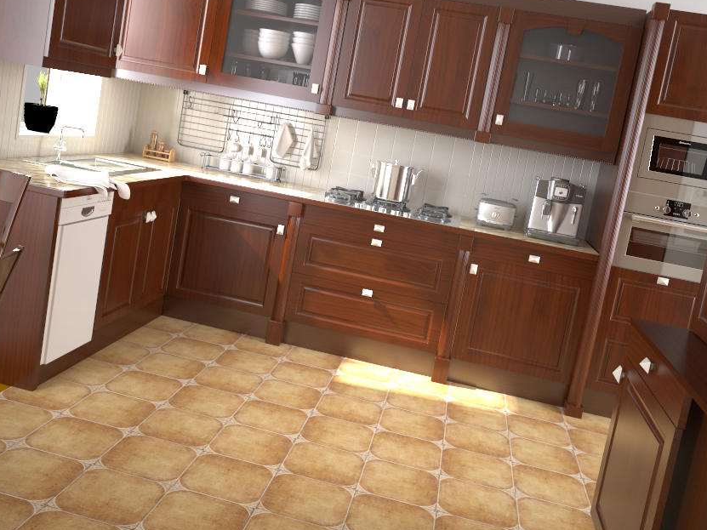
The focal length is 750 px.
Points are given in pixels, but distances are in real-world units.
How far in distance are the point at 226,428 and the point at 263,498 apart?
51 cm

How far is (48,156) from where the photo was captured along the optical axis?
3.74 meters

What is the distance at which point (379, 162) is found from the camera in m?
4.08

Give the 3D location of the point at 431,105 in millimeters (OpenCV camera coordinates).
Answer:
(409, -830, 3883)

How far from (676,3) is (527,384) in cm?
221

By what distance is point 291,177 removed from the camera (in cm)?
454

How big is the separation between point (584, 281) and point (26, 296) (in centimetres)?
257

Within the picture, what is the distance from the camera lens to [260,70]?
400cm

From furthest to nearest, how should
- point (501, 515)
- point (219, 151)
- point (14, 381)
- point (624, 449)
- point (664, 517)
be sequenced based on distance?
point (219, 151) → point (14, 381) → point (501, 515) → point (624, 449) → point (664, 517)

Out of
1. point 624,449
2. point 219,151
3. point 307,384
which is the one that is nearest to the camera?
point 624,449

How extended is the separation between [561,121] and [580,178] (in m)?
0.57

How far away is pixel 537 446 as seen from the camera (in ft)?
11.1

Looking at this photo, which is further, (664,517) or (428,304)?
(428,304)

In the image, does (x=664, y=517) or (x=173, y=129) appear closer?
(x=664, y=517)

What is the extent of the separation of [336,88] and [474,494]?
216 cm

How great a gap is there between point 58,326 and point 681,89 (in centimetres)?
301

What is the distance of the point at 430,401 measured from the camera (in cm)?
367

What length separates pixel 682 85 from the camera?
3.57 metres

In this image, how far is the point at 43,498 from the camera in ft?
7.51

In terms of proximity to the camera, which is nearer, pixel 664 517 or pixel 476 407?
pixel 664 517

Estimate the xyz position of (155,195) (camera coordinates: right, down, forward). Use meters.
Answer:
(-0.99, -0.35, 3.72)

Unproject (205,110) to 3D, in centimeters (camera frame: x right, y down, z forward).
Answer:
(-91, -95, 455)

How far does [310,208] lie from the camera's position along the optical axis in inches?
156
